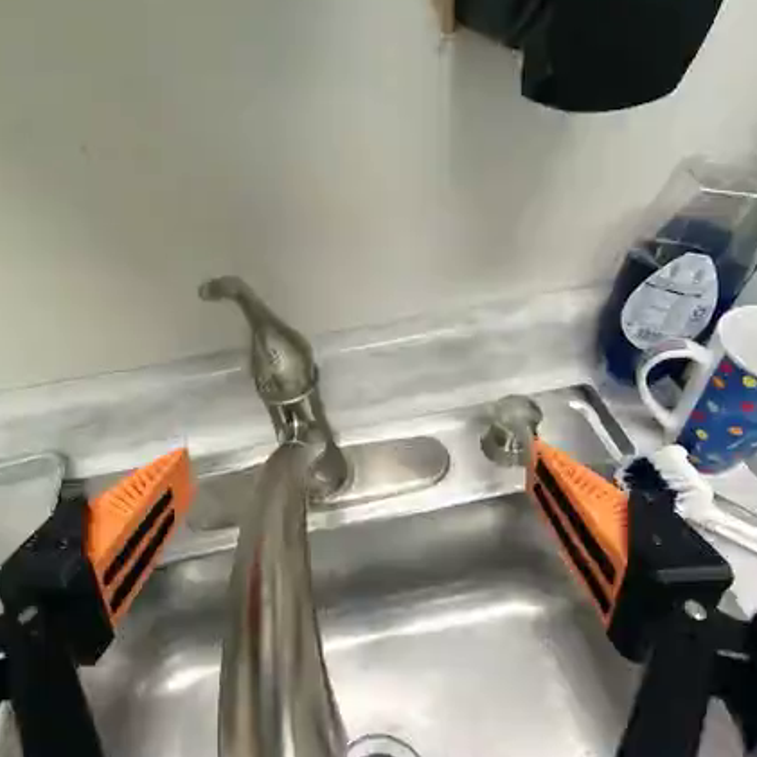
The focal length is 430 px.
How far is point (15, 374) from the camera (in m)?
0.408
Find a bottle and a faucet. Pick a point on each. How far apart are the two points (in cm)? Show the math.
Bottle: pixel (712, 214), depth: about 31.1 cm
Faucet: pixel (281, 725), depth: about 15.7 cm
Difference across the image: about 37.8 cm
Depth difference = 31.1 - 15.7 = 15.4 cm
Total distance = sqrt(difference across the image^2 + depth difference^2) = sqrt(37.8^2 + 15.4^2) = 40.8 cm
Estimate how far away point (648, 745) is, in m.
0.077
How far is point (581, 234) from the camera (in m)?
0.400
